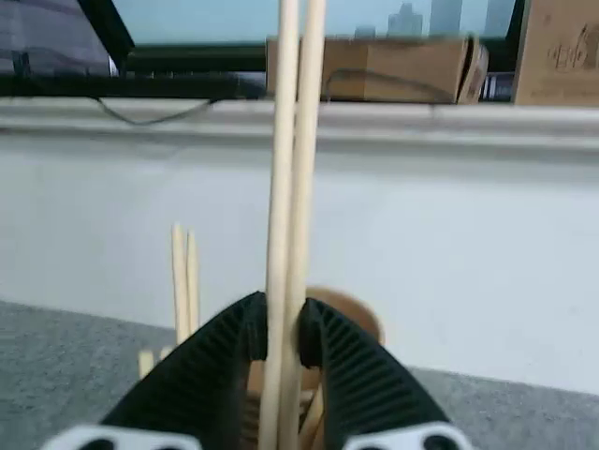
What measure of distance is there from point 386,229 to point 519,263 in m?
0.124

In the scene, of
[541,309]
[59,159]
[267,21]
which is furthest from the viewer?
[267,21]

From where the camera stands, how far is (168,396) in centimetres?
8.5

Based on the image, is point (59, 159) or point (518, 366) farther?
point (59, 159)

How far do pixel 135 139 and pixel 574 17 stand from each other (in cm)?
43.0

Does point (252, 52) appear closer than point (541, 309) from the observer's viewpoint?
No

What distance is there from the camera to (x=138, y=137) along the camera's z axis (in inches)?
17.66

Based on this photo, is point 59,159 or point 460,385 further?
point 59,159

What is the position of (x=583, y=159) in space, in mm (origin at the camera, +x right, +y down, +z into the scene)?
(226, -54, 350)

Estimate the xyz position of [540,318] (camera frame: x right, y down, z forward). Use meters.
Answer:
(0.215, 0.087, 0.397)

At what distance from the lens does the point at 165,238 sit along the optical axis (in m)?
0.476

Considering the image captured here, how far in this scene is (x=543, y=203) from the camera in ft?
1.209

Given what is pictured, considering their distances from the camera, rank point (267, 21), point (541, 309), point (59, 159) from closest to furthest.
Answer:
point (541, 309) < point (59, 159) < point (267, 21)

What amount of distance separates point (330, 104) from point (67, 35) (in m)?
0.887

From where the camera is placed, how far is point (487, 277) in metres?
0.398

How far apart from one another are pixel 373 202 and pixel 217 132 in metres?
0.163

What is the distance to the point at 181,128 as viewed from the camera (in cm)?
40.3

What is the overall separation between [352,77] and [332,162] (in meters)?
0.080

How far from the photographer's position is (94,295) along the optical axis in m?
0.525

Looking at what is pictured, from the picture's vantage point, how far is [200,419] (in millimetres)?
80

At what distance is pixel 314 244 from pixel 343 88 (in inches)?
6.07

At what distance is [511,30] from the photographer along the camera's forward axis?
0.723 m

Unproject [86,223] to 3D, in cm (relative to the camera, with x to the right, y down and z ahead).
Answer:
(-26.2, -0.2, 49.7)
